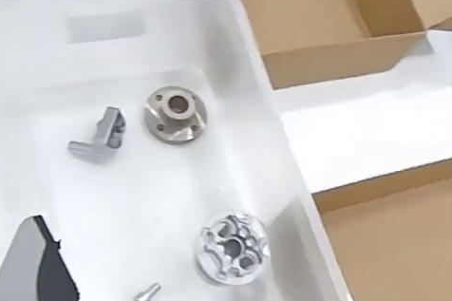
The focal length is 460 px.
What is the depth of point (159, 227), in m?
0.385
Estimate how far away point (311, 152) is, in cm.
45.7
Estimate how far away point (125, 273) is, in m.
0.365
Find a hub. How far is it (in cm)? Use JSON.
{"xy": [173, 111], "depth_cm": 41.3}
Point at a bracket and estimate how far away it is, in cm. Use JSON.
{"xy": [110, 127], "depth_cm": 38.0}
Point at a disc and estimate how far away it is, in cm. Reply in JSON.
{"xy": [230, 248], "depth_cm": 39.8}
